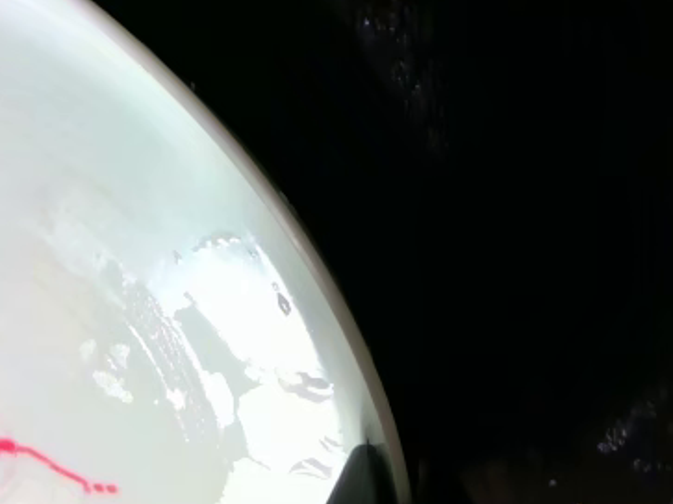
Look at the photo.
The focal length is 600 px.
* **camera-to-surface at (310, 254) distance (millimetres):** 89
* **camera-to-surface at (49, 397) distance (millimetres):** 113
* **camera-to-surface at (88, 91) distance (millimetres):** 89
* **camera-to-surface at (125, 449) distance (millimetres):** 113
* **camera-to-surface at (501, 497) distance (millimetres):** 98
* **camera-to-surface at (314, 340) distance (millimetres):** 94
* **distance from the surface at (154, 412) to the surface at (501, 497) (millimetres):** 62
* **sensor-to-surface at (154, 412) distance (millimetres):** 108
